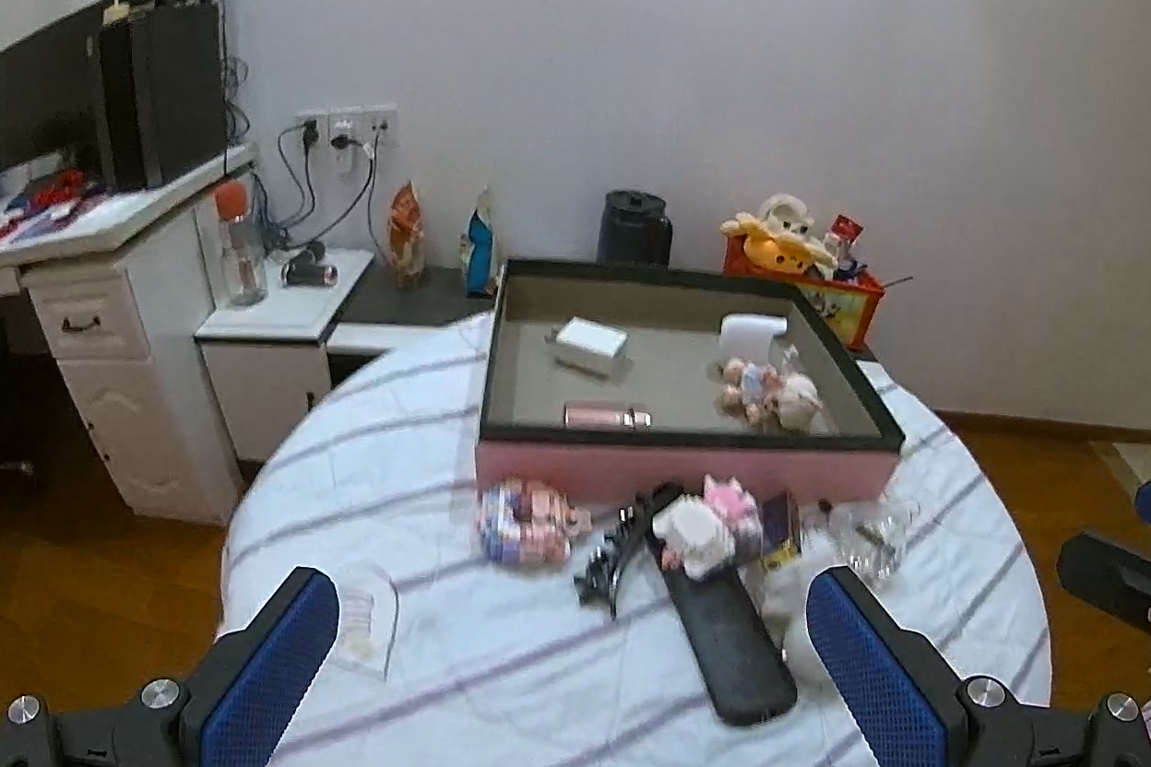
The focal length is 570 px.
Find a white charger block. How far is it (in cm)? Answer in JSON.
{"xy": [583, 345], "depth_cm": 45.3}
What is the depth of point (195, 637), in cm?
91.8
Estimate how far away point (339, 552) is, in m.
0.302
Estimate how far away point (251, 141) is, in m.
1.112
